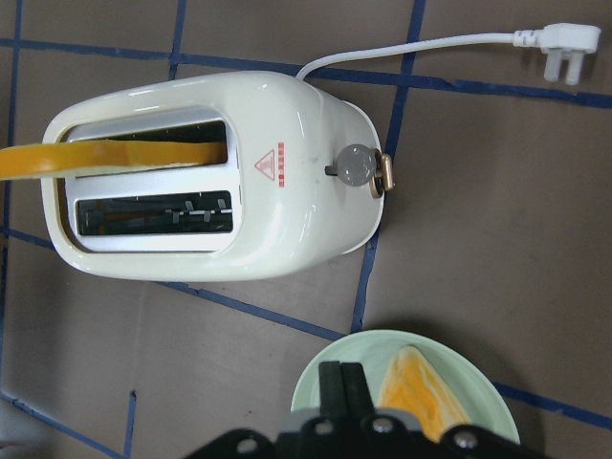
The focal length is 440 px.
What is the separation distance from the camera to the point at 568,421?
1.155 feet

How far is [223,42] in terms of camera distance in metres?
0.440

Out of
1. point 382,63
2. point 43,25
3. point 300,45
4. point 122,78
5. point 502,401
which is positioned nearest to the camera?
point 502,401

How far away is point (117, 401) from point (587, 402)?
1.621 ft

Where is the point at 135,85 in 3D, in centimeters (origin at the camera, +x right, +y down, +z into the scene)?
(-18.9, -15.7, 48.5)

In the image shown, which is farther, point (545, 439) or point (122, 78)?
point (122, 78)

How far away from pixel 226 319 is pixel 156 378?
12.4 centimetres

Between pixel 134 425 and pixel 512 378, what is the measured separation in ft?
1.392

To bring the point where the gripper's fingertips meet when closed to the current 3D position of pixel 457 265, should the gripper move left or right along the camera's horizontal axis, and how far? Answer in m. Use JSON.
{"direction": "right", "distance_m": 0.114}

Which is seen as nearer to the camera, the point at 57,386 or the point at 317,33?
the point at 317,33

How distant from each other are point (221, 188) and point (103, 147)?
0.232ft

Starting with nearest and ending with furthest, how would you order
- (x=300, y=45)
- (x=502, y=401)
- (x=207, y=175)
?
(x=207, y=175)
(x=502, y=401)
(x=300, y=45)

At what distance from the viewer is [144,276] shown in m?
0.302

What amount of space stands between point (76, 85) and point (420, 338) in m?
0.471

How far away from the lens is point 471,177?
365 mm

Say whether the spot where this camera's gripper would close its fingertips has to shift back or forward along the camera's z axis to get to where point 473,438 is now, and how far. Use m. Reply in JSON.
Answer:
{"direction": "back", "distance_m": 0.056}

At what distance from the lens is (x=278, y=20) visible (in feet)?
1.366

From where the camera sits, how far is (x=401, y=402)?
359mm

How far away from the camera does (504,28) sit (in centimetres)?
34.7

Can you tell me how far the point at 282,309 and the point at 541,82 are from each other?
0.298 metres

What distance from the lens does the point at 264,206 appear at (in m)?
0.257

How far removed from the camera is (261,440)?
0.107m

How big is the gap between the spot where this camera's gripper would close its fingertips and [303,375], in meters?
0.263

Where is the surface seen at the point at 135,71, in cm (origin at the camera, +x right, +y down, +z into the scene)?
(-18.8, -17.2, 48.3)

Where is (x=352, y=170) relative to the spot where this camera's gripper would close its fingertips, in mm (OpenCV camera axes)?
(14, -91, 95)

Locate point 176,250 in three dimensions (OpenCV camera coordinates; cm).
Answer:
(-8.6, 1.3, 29.0)

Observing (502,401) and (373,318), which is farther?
(373,318)
